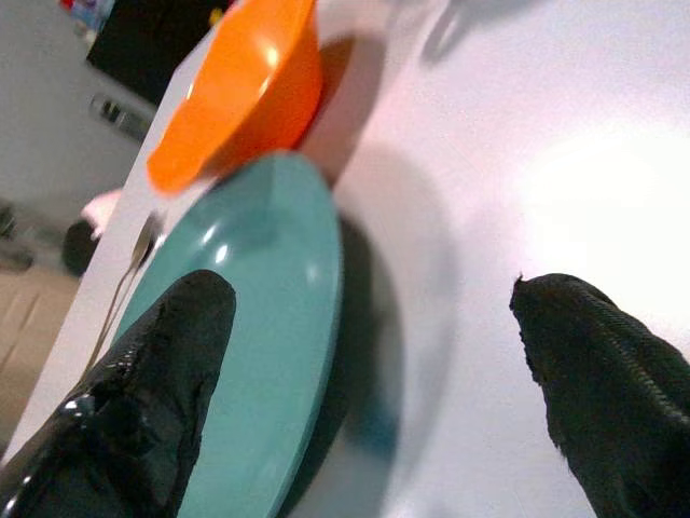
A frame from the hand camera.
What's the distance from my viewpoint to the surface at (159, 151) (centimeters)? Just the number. 33.9
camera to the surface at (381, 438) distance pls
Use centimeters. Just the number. 14.6
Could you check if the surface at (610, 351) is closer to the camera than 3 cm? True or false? False.
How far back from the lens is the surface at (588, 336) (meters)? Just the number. 0.072
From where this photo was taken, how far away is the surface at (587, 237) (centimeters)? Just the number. 12.6
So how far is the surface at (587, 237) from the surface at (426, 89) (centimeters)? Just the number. 12.3
